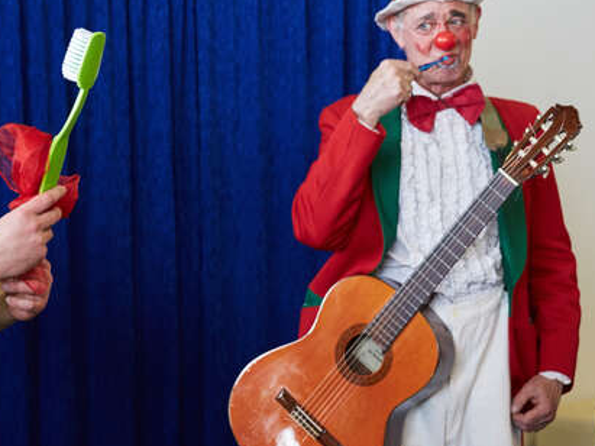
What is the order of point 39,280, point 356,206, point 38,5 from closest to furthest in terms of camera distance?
point 39,280 → point 356,206 → point 38,5

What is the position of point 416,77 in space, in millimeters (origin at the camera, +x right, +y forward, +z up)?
(251, 2740, 309)

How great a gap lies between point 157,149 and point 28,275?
1.15 meters

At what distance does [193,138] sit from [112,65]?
0.94ft

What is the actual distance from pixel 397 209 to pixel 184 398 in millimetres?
928

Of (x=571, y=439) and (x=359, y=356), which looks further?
(x=571, y=439)

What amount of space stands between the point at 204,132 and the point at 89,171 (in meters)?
0.33

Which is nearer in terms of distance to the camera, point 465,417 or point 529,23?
point 465,417

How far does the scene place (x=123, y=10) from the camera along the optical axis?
3.21 meters

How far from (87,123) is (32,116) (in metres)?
0.14

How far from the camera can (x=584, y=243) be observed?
17.7ft

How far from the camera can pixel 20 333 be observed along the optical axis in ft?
10.1

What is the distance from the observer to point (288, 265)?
3.45 metres

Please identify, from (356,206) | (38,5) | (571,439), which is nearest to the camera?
(356,206)

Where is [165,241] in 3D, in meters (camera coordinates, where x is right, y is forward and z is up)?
(-0.33, 3.24, -0.05)

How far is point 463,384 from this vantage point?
2696 millimetres

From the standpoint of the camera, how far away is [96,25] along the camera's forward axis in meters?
3.19

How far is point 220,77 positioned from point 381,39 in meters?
0.48

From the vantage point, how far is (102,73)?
319 centimetres

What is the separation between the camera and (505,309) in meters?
2.76

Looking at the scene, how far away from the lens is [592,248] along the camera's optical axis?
17.8ft

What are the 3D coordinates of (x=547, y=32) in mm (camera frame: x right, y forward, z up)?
(1021, 5292, 777)
